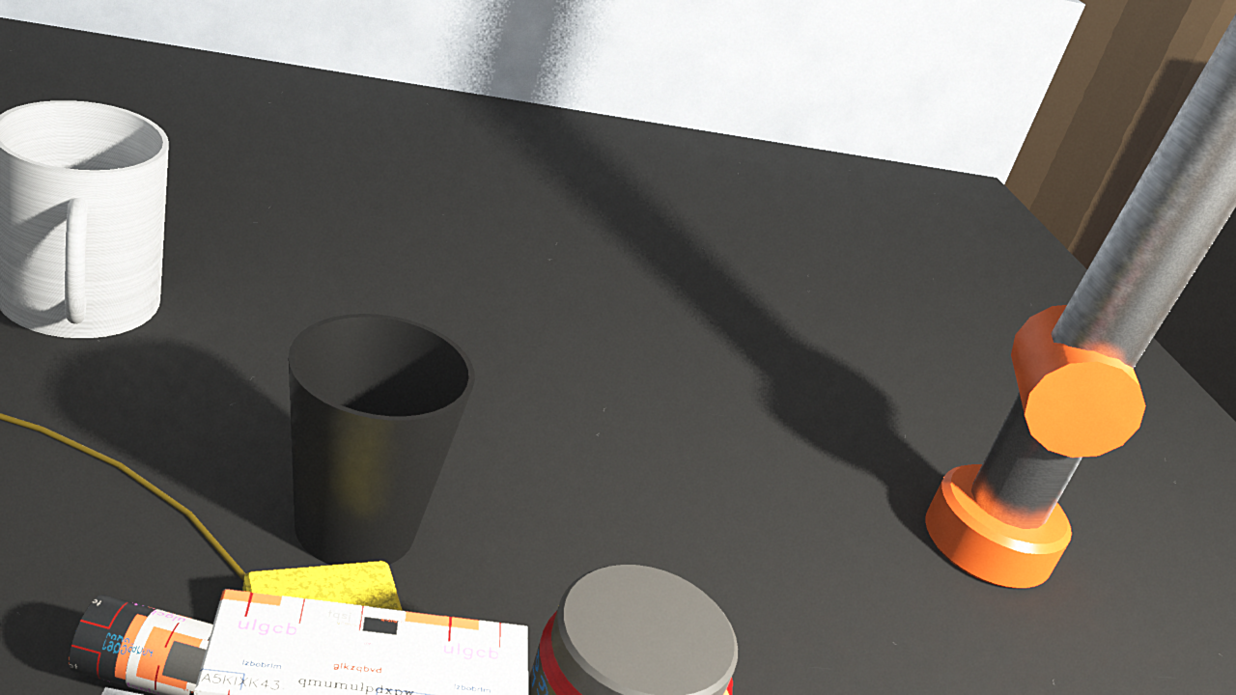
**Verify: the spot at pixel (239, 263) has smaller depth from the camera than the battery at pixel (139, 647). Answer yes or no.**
no

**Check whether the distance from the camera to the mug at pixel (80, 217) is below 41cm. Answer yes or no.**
no

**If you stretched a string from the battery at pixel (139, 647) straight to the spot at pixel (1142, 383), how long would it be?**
approximately 80.2cm

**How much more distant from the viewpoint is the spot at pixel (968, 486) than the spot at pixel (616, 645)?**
approximately 28.2cm

